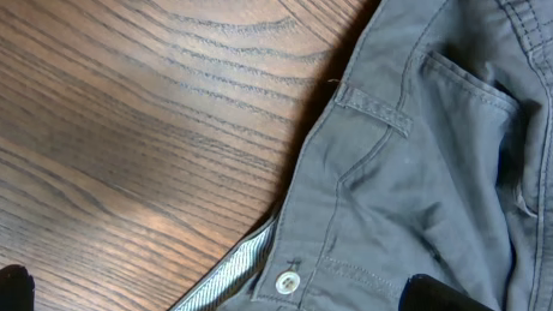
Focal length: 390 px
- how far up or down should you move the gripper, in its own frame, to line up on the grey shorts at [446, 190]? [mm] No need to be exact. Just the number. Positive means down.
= 60
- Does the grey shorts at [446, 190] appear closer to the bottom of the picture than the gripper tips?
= no
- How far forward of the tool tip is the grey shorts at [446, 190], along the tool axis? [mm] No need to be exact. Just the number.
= 142
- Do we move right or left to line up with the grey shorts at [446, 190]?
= right
